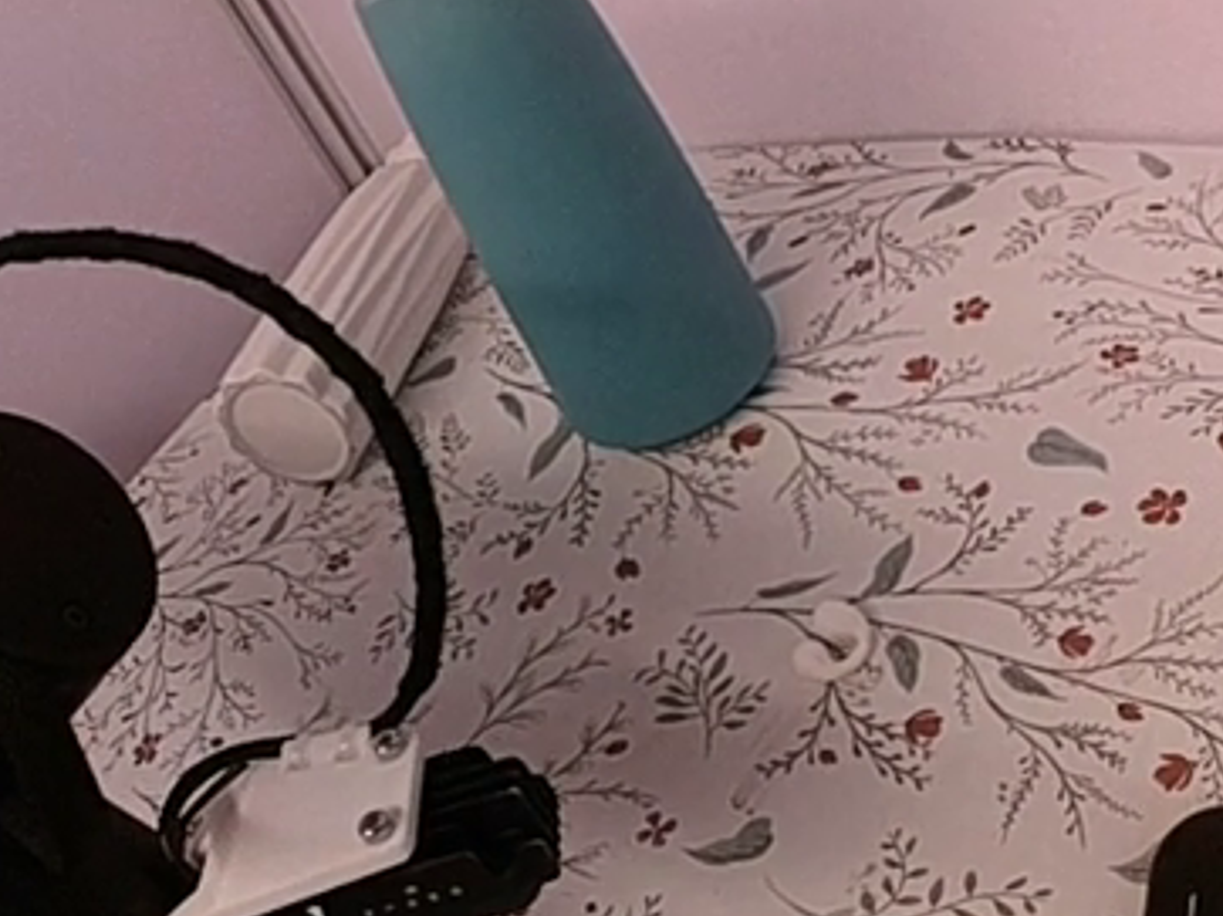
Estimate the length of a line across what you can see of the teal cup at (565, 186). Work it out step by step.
Real span ≈ 8.3 cm
Endpoints: (471, 238), (667, 131)
Span in the image = √((667 − 471)² + (238 − 131)²) = 223 px
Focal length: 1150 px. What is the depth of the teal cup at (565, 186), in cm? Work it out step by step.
Depth = focal length × real span ÷ span in the image = 1150 × 8.3 ÷ 223 = 42.8 cm
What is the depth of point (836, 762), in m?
0.345
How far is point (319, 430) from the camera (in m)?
0.537
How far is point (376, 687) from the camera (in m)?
0.450
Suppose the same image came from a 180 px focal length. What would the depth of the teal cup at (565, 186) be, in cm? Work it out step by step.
Depth = focal length × real span ÷ span in the image = 180 × 8.3 ÷ 223 = 6.7 cm
